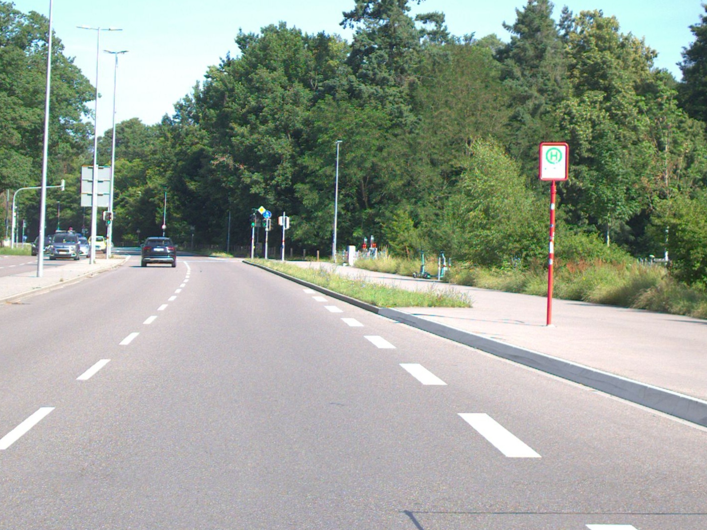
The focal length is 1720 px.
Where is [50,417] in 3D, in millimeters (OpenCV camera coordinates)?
(-2567, 1285, 14477)

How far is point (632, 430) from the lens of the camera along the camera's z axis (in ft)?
47.3

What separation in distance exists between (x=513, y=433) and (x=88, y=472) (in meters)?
4.13

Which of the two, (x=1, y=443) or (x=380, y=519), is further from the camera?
(x=1, y=443)

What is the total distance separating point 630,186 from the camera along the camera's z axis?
200ft

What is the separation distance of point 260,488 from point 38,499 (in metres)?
1.40

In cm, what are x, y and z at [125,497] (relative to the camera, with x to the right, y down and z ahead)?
(-134, 137, 1010)

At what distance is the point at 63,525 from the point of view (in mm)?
9235

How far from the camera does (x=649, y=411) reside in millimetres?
16060

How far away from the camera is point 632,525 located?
949cm

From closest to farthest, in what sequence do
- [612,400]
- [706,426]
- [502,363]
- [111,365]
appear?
[706,426], [612,400], [111,365], [502,363]

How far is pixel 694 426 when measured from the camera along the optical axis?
1491cm

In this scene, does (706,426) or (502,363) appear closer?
(706,426)

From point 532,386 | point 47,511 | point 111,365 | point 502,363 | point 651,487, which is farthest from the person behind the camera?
point 502,363

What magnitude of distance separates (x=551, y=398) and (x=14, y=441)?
20.5ft

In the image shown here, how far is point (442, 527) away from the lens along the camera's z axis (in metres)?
9.47

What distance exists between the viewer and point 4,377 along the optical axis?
1832cm

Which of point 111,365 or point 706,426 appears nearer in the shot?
point 706,426

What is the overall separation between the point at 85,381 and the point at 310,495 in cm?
788

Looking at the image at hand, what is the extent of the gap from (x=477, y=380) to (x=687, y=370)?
237 centimetres

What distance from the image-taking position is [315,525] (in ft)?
30.3

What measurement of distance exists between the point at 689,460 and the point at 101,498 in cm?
459

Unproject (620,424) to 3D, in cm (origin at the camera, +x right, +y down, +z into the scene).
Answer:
(231, 136, 1490)
